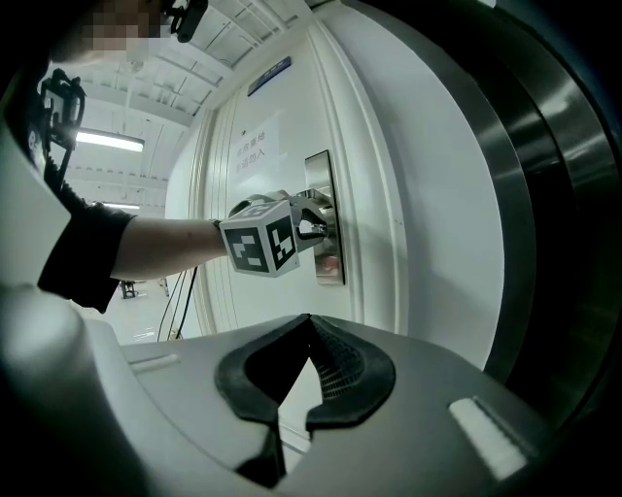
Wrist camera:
**Question:** The point at column 395, row 163 — depth? Roughly is fine.
**Answer:** 9 inches

**Question:** Measure the straight-line distance from the point at column 432, row 191 to the point at column 395, row 163. Roughly is fine.
**Answer:** 3 inches

**Question:** How far away from the viewer does the point at column 364, row 119 sit? Roughly is fine.
**Answer:** 9 inches

**Question:** From the point at column 197, row 151, how far is the point at column 298, row 177? Roughly is fine.
**Answer:** 37 inches

**Question:** Distance of the point at column 197, row 151 from the lens? Roughly is fine.
**Answer:** 30 inches

**Question:** Camera distance of the point at column 432, row 191? Roughly is fine.
**Answer:** 8 inches

**Question:** Give me the range from the camera to the point at column 384, row 140. Roughly is fine.
**Answer:** 9 inches

**Question:** In this photo, does the point at column 298, row 177 lie less than 10 inches from the point the shot was taken from? Answer yes or no.
**Answer:** No

